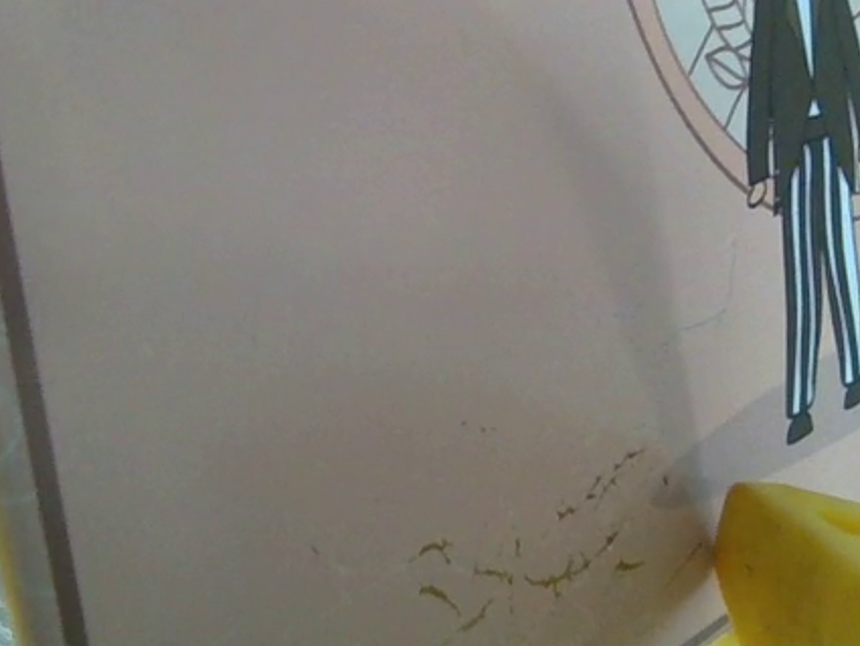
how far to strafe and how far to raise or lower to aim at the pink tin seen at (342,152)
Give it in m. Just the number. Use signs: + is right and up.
0.000, 0.047
